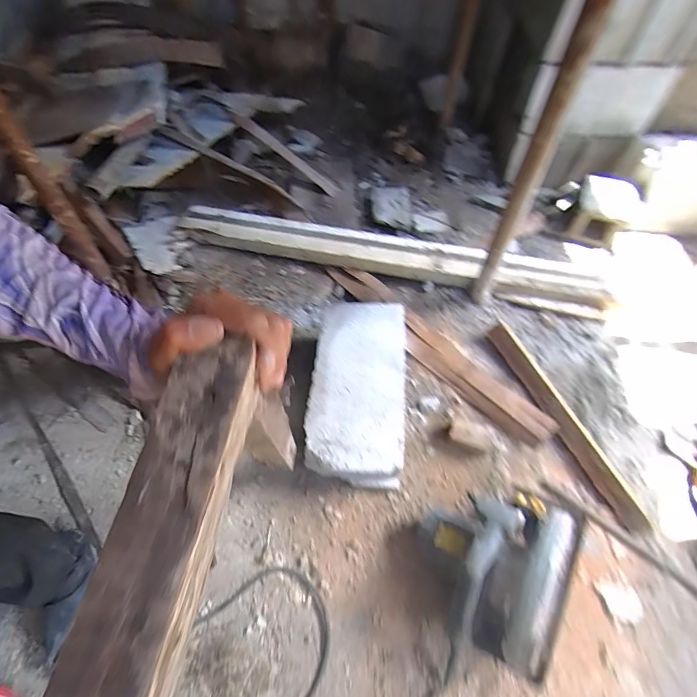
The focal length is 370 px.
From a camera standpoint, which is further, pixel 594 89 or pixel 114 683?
pixel 594 89

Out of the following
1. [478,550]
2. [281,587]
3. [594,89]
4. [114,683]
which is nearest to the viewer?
[114,683]

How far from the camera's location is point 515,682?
2.022 ft

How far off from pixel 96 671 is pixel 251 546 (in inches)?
23.25

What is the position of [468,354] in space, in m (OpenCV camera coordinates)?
(0.301, 0.015, 0.938)

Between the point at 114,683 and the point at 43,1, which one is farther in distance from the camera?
the point at 43,1

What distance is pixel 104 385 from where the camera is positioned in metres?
0.885

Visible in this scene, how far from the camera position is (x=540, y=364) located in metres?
0.905

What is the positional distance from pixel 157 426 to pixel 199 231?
3.391ft

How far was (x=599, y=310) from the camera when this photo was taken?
37.72 inches

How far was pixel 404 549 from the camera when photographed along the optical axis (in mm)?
729

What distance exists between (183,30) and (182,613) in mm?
1601

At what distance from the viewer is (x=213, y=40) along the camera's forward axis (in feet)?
3.879

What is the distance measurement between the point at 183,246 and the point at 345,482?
0.833 metres

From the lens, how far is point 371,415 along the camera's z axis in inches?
29.35

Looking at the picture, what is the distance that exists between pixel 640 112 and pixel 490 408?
3.218 ft

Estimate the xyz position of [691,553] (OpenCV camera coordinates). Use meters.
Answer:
(0.646, 0.386, 0.703)

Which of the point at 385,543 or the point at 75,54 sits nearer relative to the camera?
the point at 385,543

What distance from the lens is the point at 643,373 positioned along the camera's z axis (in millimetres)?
879

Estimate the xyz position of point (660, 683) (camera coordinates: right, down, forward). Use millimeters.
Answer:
(508, 546, 607)

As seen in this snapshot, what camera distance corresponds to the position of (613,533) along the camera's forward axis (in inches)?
28.52

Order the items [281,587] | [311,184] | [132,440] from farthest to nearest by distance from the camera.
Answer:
[311,184]
[132,440]
[281,587]

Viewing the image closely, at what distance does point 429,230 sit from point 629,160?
79.3cm
